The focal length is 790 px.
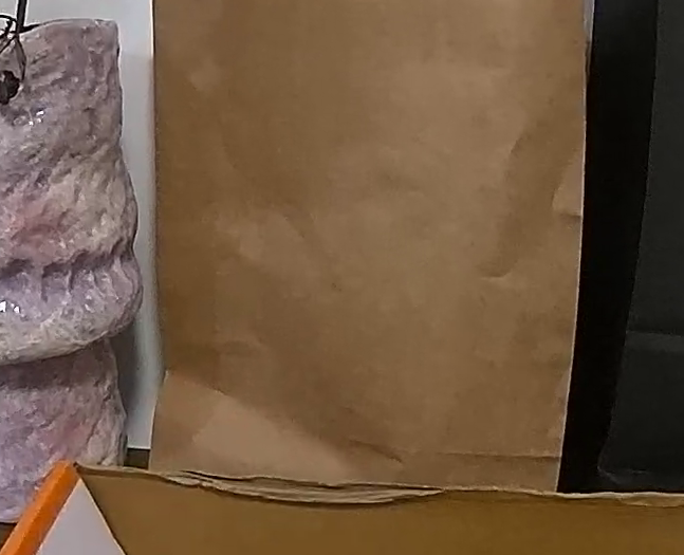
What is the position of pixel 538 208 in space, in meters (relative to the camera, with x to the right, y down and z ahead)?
(0.089, -0.032, 0.351)

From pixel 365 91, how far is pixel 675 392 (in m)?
0.19

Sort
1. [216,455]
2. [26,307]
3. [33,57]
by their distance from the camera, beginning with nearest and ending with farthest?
[33,57], [26,307], [216,455]

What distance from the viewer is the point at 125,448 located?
0.41 m

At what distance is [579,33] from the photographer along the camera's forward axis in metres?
0.35

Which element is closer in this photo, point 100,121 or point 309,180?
point 100,121

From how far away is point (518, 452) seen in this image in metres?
0.36

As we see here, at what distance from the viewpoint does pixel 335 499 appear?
29.6 cm

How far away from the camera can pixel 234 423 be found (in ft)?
1.27

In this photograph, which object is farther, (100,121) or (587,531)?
(100,121)

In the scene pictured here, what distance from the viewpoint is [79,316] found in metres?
0.34

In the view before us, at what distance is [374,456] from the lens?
36.8 cm

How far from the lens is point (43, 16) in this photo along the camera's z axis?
39.9 centimetres

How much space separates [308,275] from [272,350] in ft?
0.14

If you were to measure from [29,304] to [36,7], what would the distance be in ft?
0.60

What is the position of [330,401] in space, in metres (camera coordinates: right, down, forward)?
(-0.005, 0.058, 0.372)

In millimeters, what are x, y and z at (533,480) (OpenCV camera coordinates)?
(93, 94, 361)

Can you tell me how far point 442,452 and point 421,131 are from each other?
0.483 ft

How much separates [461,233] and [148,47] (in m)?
0.19

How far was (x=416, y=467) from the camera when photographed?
0.36 metres

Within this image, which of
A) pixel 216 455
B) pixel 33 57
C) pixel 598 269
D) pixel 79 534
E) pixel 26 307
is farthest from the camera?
pixel 216 455

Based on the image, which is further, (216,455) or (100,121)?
(216,455)

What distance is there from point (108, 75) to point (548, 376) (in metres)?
0.24
